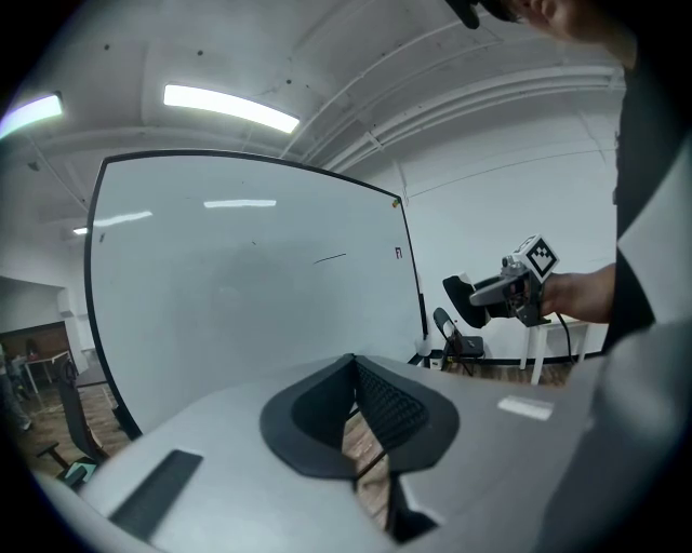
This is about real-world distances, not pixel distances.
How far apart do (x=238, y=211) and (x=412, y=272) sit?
0.84m

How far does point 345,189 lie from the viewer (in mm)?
613

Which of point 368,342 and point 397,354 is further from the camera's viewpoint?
point 397,354

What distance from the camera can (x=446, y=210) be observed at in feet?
5.49

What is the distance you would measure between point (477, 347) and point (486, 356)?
1.300ft

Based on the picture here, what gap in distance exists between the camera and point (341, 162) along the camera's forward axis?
1998mm

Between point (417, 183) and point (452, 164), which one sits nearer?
point (452, 164)

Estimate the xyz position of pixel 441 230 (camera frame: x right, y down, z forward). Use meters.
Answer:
(1.085, -0.518, 1.734)

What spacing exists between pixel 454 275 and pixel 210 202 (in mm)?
562

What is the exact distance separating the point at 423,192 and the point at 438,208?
0.30m

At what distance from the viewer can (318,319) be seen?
1.549 ft

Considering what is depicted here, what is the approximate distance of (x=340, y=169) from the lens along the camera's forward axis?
2.08 m

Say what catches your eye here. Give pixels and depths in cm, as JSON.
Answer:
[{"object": "whiteboard", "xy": [250, 281], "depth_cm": 36.2}]

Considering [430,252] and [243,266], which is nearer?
[243,266]

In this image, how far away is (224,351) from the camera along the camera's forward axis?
0.30m

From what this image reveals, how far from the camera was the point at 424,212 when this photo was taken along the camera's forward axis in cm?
185.0

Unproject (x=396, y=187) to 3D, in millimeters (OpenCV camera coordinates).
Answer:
(653, -1213, 2061)

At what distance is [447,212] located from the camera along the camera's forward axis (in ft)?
5.46
